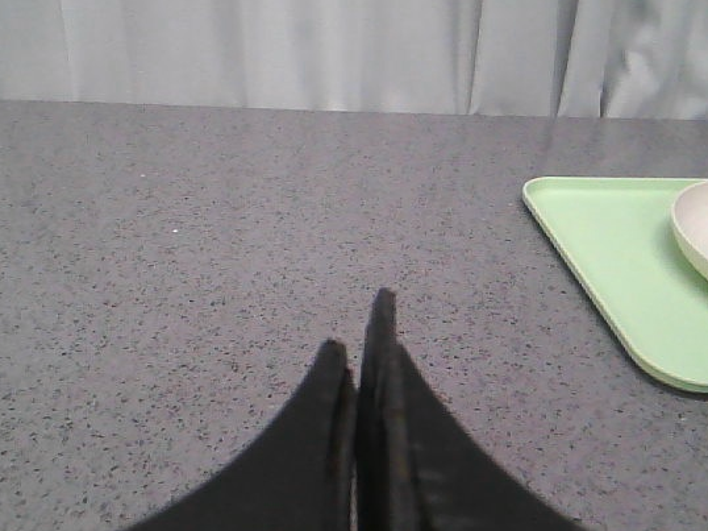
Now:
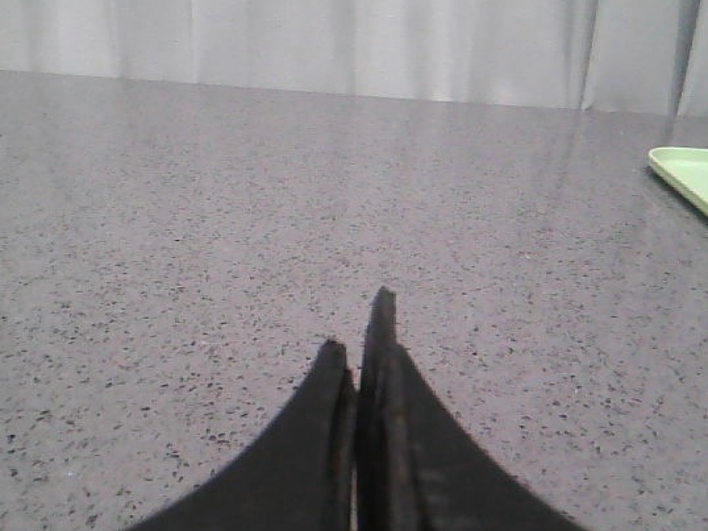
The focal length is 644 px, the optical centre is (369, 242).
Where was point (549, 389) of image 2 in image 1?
hidden
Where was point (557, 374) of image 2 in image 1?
hidden
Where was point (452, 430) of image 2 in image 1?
on the gripper
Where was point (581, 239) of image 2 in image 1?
[453, 305]
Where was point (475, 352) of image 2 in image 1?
hidden
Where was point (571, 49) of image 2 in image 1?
[458, 56]
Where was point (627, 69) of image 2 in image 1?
[510, 74]
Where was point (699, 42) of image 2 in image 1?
[576, 47]
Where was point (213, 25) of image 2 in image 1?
[89, 40]
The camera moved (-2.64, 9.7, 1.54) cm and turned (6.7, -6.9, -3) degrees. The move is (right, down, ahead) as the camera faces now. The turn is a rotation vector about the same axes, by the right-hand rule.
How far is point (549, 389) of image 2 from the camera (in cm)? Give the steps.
Match in image 1: hidden, so can't triangulate
Estimated depth ≈ 25.5 cm
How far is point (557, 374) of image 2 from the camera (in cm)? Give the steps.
Match in image 1: hidden, so can't triangulate
Estimated depth ≈ 26.5 cm
